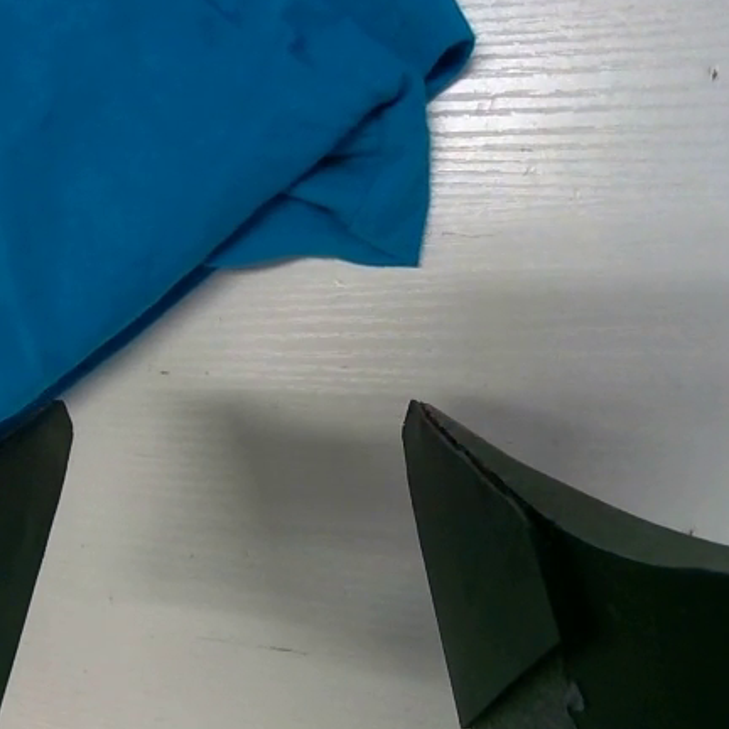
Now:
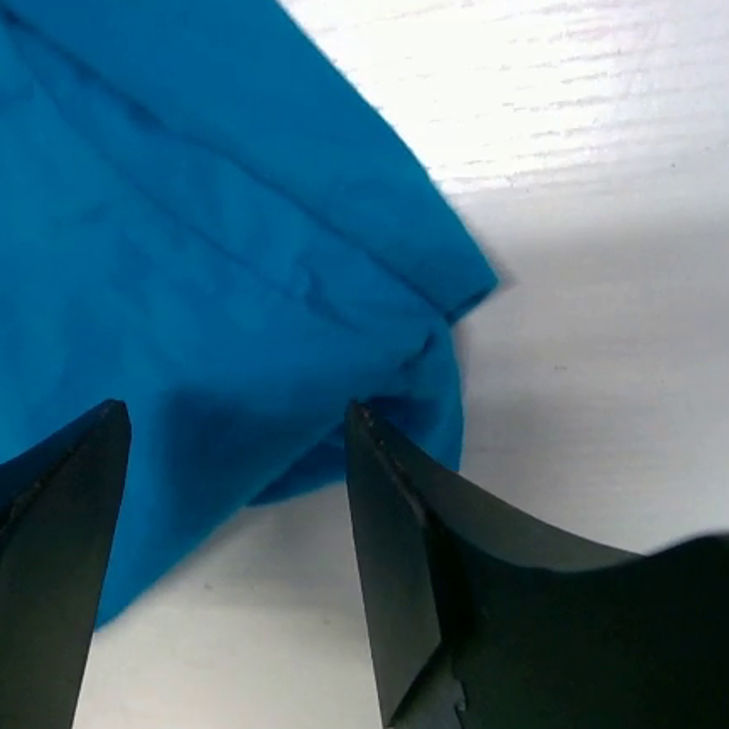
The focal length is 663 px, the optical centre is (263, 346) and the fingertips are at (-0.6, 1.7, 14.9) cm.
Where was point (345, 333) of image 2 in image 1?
[321, 82]
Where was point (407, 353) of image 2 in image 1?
[381, 96]
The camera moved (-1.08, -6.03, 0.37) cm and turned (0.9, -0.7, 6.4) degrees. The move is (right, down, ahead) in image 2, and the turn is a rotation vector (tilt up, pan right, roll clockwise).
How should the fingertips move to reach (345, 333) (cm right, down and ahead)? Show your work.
Match in image 1: (321, 82)
Lens distortion: small
Without the rotation = (321, 82) rotated by (-0.9, 0.7, -6.4) degrees = (300, 89)
Parallax in y = 89 - 333 = -244 px
Pixels from centre = 89 - 346 = -257 px
Depth = (focal length * move down - pixels from centre * move ahead) / parallax = (663 * (-6.03) - (-257) * 0.37) / (-244) = (-3997.89 - (-95.09)) / (-244) = -3902.8 / (-244) = 16.0 cm
Right of the camera = (x - centre x) * depth / focal length = (345 - 263) * 16.0 / 663 = 2.0 cm
Down from the camera = (y - centre y) * depth / focal length = (333 - 346) * 16.0 / 663 = -0.3 cm
Offset = (right, down, depth) - fingertips = (2.0, -0.3, 16.0) - (-0.6, 1.7, 14.9) = (2.6, -2.0, 1.1) cm
Between the fingers? no
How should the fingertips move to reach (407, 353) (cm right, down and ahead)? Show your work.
Match in image 1: (381, 96)
Lens distortion: small
Without the rotation = (381, 96) rotated by (-0.9, 0.7, -6.4) degrees = (361, 95)
Parallax in y = 95 - 353 = -258 px
Pixels from centre = 95 - 346 = -251 px
Depth = (focal length * move down - pixels from centre * move ahead) / parallax = (663 * (-6.03) - (-251) * 0.37) / (-258) = (-3997.89 - (-92.87)) / (-258) = -3905.02 / (-258) = 15.1 cm
Right of the camera = (x - centre x) * depth / focal length = (407 - 263) * 15.1 / 663 = 3.3 cm
Down from the camera = (y - centre y) * depth / focal length = (353 - 346) * 15.1 / 663 = 0.2 cm
Offset = (right, down, depth) - fingertips = (3.3, 0.2, 15.1) - (-0.6, 1.7, 14.9) = (3.9, -1.5, 0.2) cm
Between the fingers? maybe
